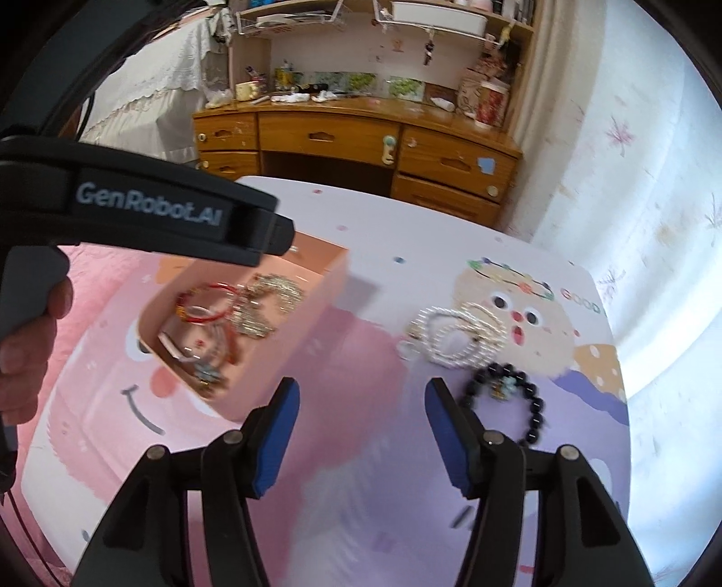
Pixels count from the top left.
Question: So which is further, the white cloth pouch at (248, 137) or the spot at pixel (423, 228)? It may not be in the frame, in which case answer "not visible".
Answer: not visible

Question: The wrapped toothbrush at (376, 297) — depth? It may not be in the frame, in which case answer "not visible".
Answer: not visible

